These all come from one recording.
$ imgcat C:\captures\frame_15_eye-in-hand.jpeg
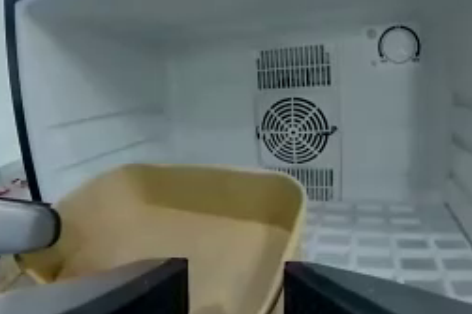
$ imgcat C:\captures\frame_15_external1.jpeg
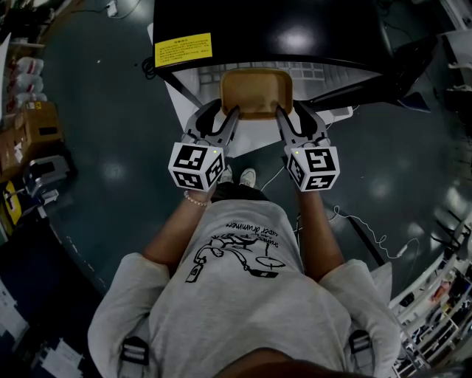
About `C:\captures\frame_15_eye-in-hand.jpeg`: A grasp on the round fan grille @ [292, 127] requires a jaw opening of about 83mm.
